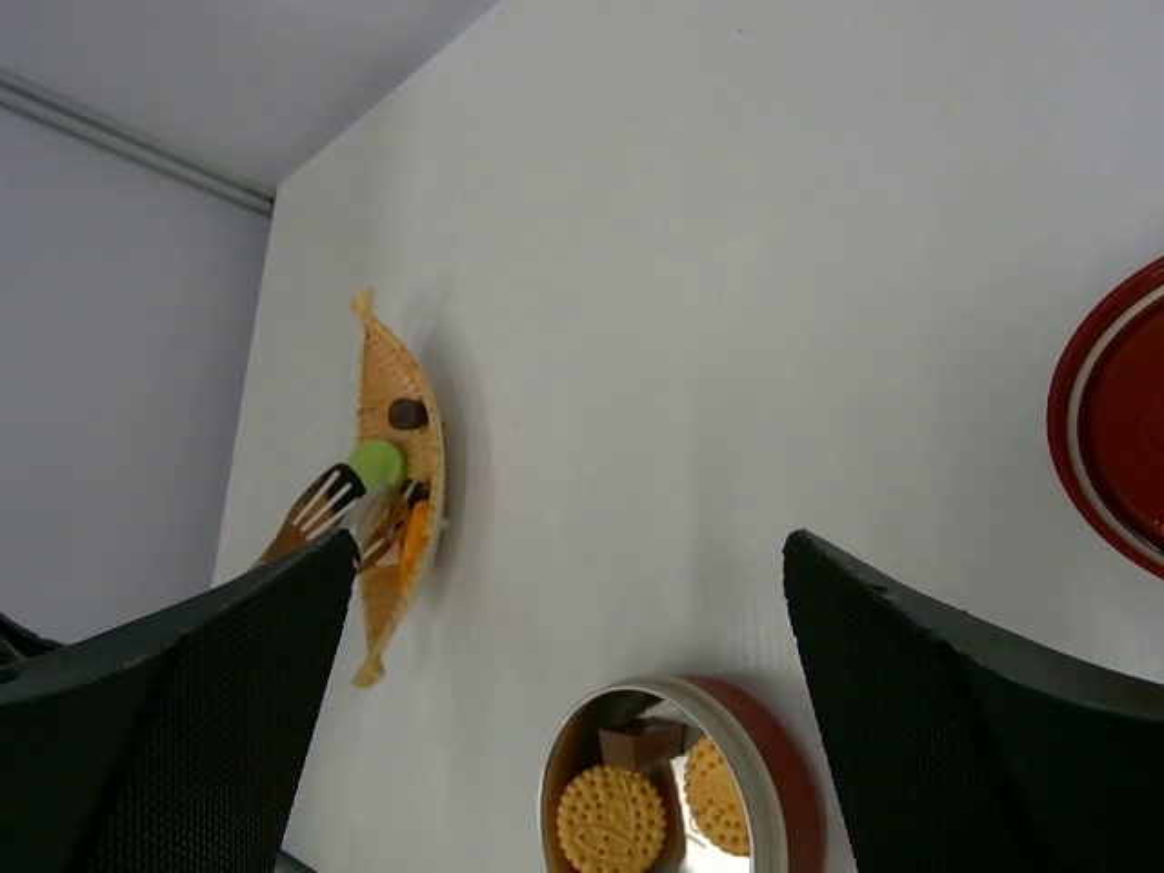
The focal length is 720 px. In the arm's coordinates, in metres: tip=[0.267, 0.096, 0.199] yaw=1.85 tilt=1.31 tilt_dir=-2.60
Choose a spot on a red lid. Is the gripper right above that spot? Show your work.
Red lid: at (1119, 428)
Spot straight below the gripper: (907, 609)
Error right in the picture ≈ 0.082 m
Error up in the picture ≈ 0.053 m
Picture right, in the arm's axes = (cos(yaw), sin(yaw)) = (cos(1.85), sin(1.85)) = (-0.276, 0.961)
Picture up, in the arm's axes = (-sin(yaw), cos(yaw)) = (-0.961, -0.276)
Move = error right × picture right + error up × picture up = 0.082 × (-0.276, 0.961) + 0.053 × (-0.961, -0.276) = (-0.074, 0.064) m
Goal = tip + move = (0.267, 0.096) + (-0.074, 0.064) = (0.193, 0.160) m
Distance to move = √((-0.074)² + 0.064²) = 0.098 m
Lined up (within 0.02 m)? 0.098 ≥ 0.02, so no
